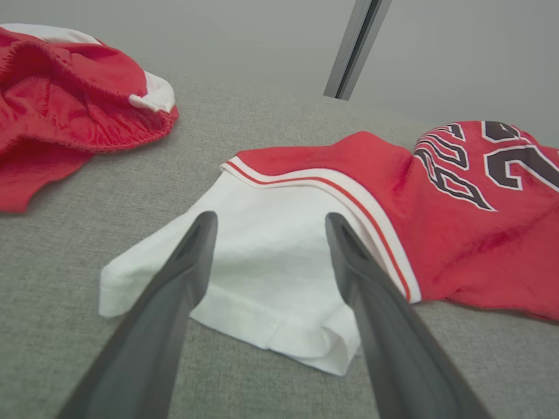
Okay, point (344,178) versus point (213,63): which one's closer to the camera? point (344,178)
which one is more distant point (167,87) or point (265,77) point (265,77)
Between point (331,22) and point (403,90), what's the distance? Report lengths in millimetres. 229
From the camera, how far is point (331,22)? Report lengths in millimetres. 553
